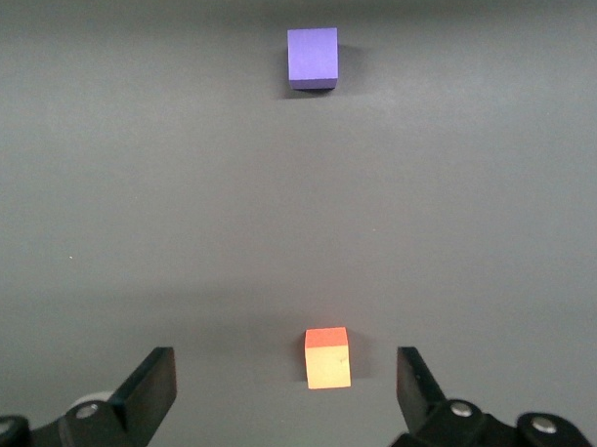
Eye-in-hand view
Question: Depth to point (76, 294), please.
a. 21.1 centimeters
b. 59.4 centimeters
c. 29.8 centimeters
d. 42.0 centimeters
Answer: b. 59.4 centimeters

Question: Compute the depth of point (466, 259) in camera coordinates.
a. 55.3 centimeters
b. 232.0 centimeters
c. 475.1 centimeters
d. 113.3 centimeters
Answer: a. 55.3 centimeters

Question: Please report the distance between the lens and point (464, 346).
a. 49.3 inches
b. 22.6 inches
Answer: b. 22.6 inches

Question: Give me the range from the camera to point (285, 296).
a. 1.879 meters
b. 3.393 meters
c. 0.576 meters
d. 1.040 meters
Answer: c. 0.576 meters

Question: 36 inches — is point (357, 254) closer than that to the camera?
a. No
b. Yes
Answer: b. Yes

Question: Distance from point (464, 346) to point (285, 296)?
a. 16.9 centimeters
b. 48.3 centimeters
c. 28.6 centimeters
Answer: c. 28.6 centimeters

